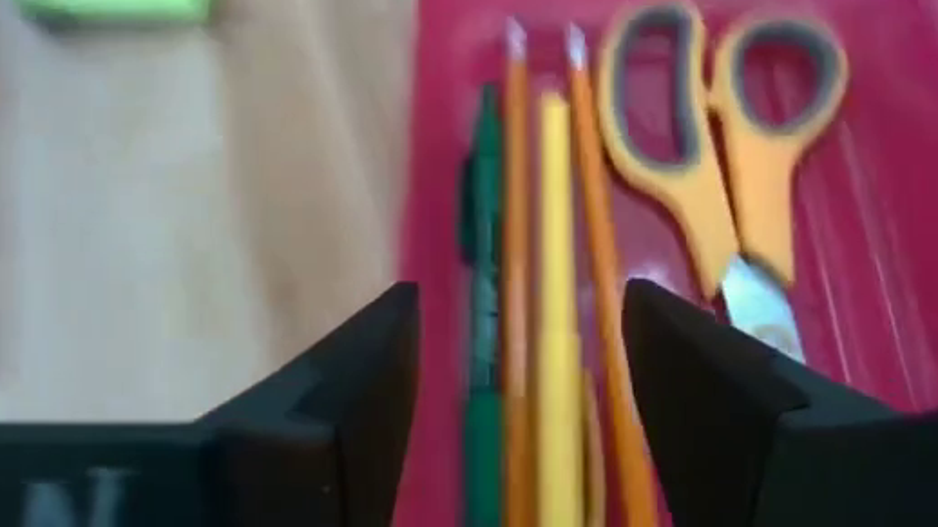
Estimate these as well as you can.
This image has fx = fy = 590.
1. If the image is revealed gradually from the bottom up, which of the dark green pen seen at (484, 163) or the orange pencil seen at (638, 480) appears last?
The dark green pen
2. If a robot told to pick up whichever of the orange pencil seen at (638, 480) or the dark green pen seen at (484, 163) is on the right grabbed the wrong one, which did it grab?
The dark green pen
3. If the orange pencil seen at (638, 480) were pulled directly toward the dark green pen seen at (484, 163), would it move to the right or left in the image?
Left
